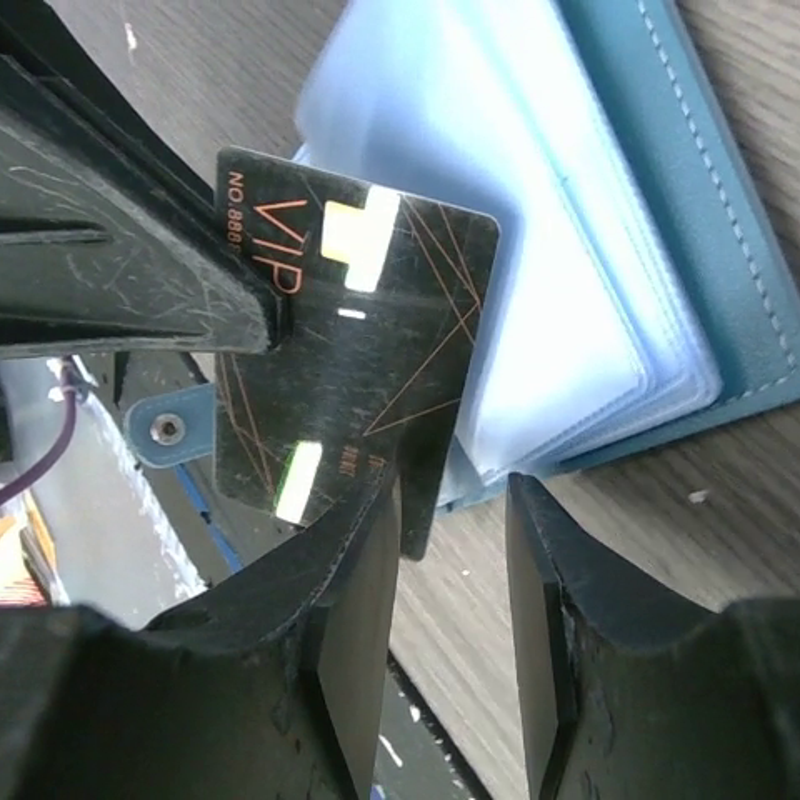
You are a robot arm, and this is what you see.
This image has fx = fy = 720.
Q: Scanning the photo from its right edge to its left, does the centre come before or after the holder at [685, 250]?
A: After.
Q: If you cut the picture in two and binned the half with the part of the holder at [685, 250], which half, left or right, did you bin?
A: Right.
